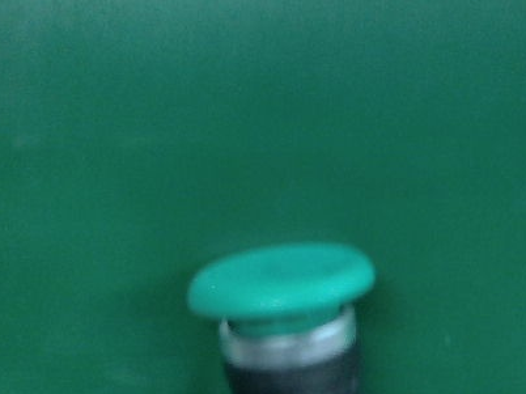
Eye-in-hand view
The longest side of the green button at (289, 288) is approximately 4.1 centimeters.
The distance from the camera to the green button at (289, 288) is 12.2 centimeters.
